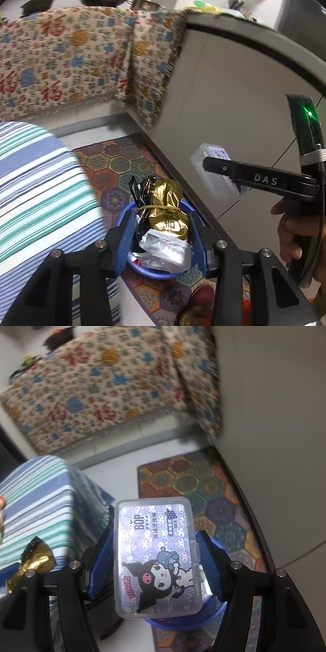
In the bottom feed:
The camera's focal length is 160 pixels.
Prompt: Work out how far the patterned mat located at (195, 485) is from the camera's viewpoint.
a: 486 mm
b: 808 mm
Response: b

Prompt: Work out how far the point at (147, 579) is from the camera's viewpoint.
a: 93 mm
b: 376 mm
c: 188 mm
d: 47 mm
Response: a

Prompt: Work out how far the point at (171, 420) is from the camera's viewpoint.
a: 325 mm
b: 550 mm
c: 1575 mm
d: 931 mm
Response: d

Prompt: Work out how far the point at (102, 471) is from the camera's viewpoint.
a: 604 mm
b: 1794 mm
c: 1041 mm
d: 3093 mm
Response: c

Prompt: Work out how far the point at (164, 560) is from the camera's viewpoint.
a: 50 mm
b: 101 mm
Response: b

